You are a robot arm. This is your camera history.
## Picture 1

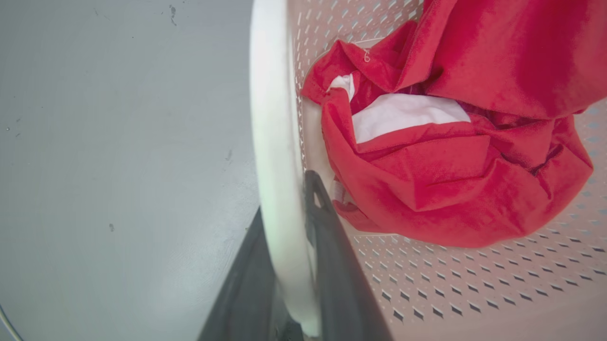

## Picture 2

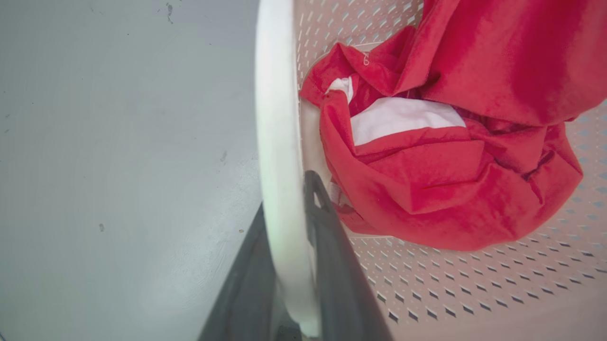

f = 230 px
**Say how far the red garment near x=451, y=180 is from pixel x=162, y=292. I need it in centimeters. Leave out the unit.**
48.0

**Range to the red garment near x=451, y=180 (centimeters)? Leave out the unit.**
20.0

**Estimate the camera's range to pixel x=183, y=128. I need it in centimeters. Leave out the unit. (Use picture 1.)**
43.0

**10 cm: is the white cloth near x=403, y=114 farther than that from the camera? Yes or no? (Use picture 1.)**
Yes

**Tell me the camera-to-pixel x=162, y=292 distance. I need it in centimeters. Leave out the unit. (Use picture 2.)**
40.2

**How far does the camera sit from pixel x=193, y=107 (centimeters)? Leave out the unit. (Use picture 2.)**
41.8

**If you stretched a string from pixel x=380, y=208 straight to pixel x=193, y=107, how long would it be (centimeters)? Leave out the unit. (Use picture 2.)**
36.9

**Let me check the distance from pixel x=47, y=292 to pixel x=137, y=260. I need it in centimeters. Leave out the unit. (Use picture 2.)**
18.5

